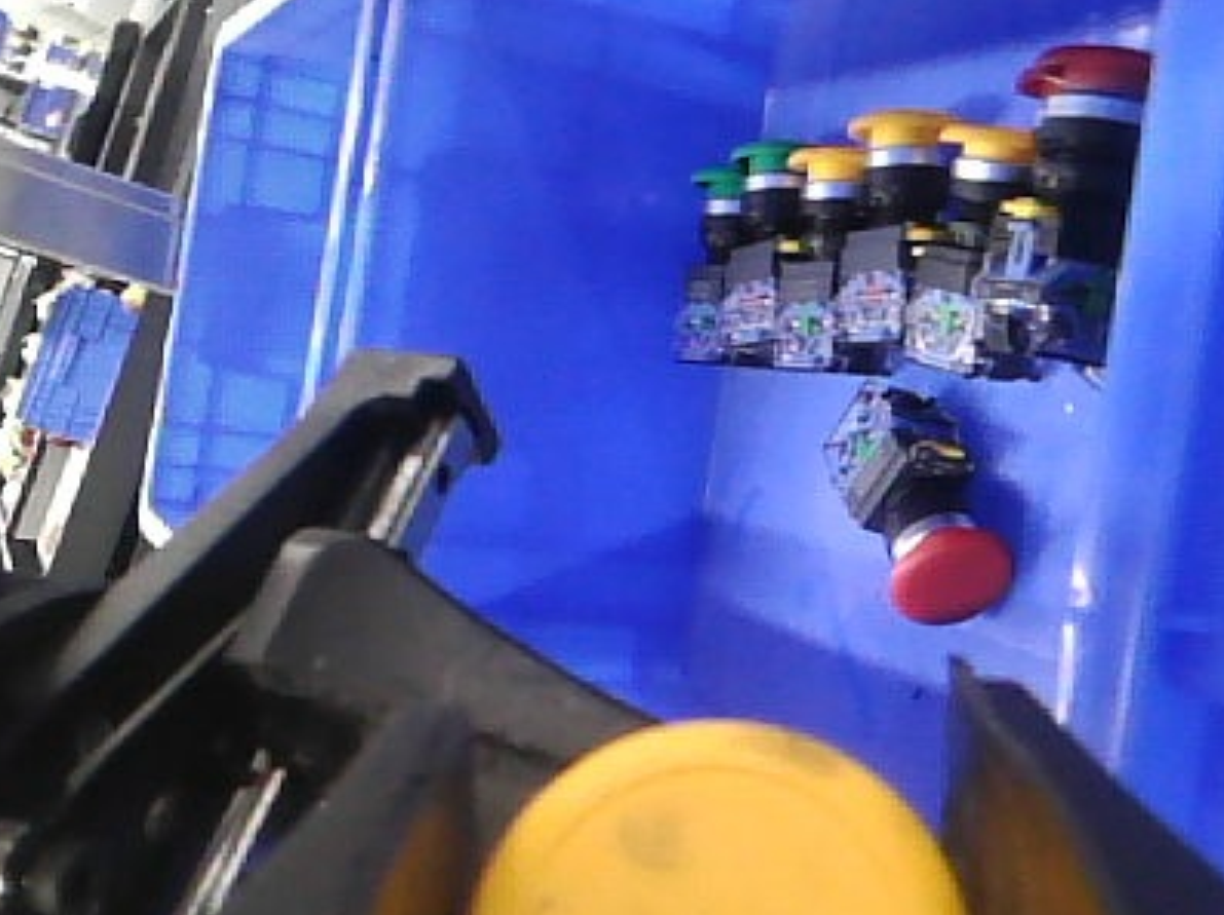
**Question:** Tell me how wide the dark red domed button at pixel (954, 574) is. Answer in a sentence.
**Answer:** Side to side, the width of the dark red domed button at pixel (954, 574) is about 3.4 centimeters.

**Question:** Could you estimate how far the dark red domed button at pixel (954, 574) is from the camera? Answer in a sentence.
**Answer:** Measured from the camera, the dark red domed button at pixel (954, 574) is 42.8 centimeters away.

